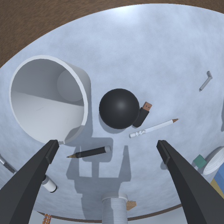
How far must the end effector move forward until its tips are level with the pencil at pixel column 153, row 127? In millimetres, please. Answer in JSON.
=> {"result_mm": 99}
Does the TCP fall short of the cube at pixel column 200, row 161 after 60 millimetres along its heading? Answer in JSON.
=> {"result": true}
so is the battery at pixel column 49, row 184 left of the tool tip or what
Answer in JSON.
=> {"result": true}
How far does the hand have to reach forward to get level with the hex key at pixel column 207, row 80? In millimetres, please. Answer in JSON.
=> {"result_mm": 102}
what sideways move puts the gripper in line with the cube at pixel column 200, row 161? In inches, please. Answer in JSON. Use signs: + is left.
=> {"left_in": -10.0}
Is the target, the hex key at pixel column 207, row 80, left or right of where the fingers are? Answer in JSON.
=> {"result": "right"}
